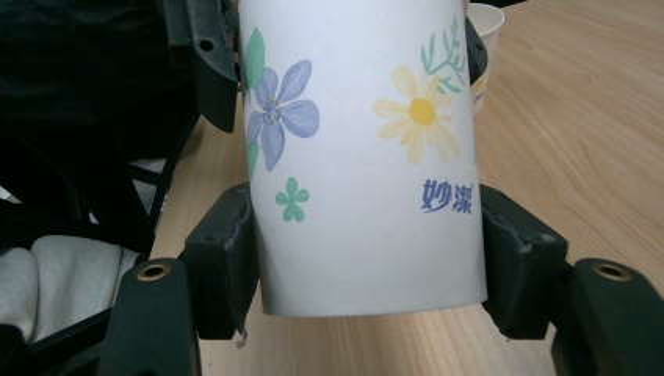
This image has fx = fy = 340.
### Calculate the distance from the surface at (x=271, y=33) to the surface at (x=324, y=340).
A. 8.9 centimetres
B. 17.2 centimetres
B

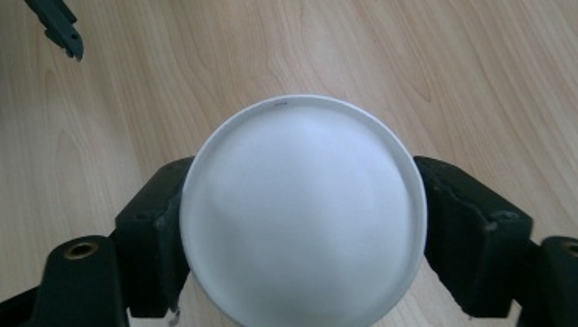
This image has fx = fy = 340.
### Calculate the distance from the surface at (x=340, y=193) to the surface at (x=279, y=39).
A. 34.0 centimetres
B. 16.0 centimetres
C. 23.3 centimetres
C

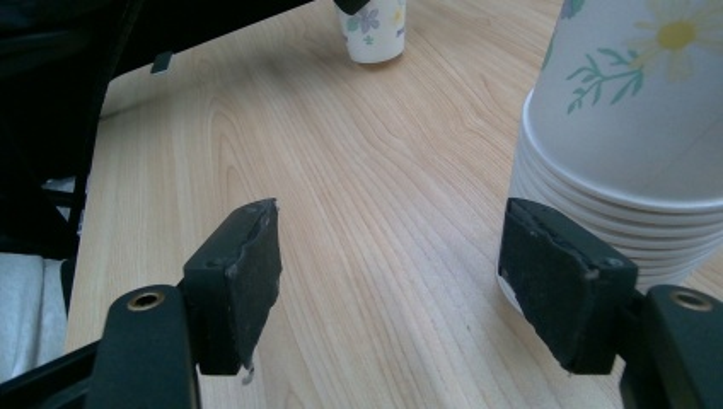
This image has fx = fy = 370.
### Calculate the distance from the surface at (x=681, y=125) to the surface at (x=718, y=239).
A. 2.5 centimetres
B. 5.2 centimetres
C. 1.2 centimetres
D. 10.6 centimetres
B

